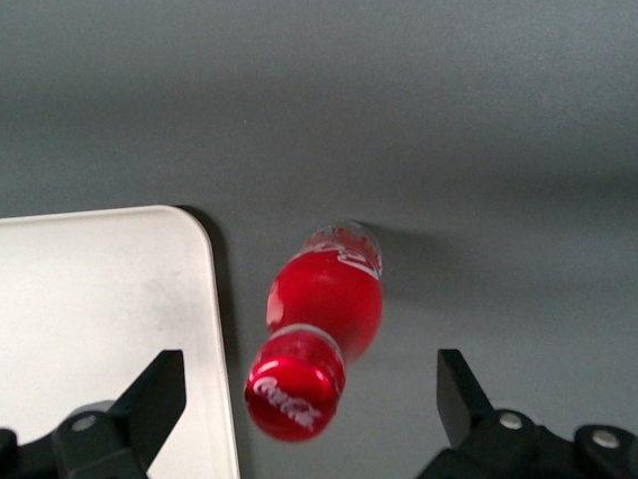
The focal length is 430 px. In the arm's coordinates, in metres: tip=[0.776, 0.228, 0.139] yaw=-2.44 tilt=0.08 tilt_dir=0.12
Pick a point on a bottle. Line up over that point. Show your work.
Bottle: at (326, 303)
Going straight down, the gripper lands at: (305, 358)
Offset right in the picture ≈ 0.007 m
Offset up in the picture ≈ 0.019 m
Picture right, in the arm's axes = (cos(yaw), sin(yaw)) = (cos(-2.44), sin(-2.44)) = (-0.764, -0.645)
Picture up, in the arm's axes = (-sin(yaw), cos(yaw)) = (0.645, -0.764)
Move = offset right * picture right + offset up * picture up = 0.007 * (-0.764, -0.645) + 0.019 * (0.645, -0.764) = (0.007, -0.019) m
New position = tip + move = (0.776, 0.228) + (0.007, -0.019) = (0.783, 0.209) m
Length of the move = sqrt(0.007^2 + (-0.019)^2) = 0.02025 m
Lined up before the move (within 0.02 m)? 0.02025 >= 0.02, so no
